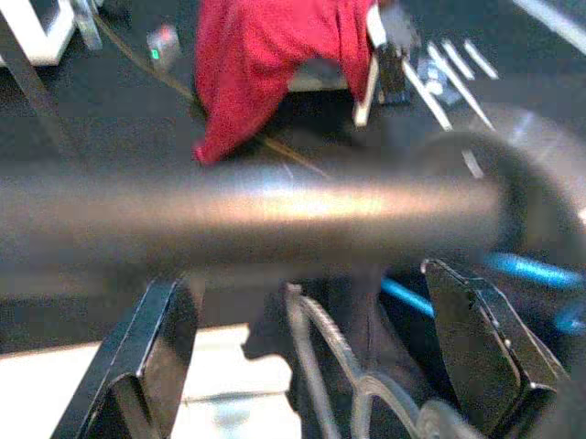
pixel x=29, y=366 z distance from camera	81.8 cm.
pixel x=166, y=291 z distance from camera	8.4 cm.
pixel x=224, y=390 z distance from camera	82.2 cm.
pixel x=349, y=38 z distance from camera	96.1 cm.
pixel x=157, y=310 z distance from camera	7.8 cm.
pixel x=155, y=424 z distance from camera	7.4 cm.
